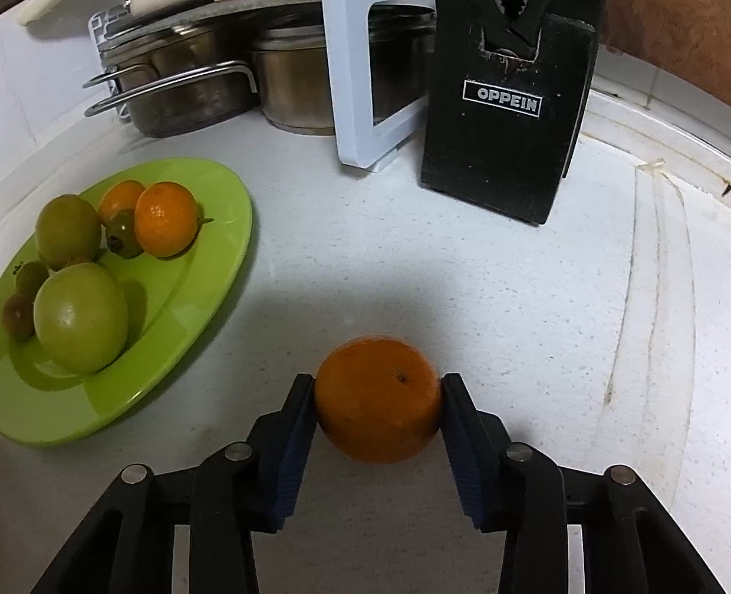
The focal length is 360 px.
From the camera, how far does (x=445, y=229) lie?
0.19 metres

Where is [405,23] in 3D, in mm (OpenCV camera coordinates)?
(26, -192, 201)

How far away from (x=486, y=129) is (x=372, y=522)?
18.5 centimetres

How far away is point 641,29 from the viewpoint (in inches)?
6.31

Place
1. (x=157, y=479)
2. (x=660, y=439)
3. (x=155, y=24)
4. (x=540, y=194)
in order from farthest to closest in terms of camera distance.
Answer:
(x=155, y=24), (x=540, y=194), (x=660, y=439), (x=157, y=479)

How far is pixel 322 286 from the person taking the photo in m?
0.17

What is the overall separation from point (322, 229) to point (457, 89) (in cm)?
10.6

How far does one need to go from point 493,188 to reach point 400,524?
171mm

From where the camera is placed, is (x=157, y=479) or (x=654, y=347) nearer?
(x=157, y=479)

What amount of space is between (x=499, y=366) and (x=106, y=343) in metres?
0.17

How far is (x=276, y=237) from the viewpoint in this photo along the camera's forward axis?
0.643 feet

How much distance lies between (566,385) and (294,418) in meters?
0.11

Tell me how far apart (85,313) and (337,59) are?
0.548ft

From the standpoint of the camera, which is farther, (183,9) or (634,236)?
(183,9)

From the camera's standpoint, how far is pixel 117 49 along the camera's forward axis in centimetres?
22.7

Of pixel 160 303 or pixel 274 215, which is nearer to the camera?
pixel 160 303

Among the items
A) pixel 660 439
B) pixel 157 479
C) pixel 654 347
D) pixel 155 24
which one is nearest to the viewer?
pixel 157 479

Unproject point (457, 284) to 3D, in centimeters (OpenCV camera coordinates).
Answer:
(4.3, -0.6, 16.7)

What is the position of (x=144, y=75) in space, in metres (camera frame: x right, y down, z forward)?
(-0.211, -0.205, 0.247)

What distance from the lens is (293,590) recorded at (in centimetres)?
8.9

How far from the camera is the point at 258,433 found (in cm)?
8.7

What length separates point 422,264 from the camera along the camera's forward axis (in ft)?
0.58

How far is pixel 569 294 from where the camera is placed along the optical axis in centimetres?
15.9
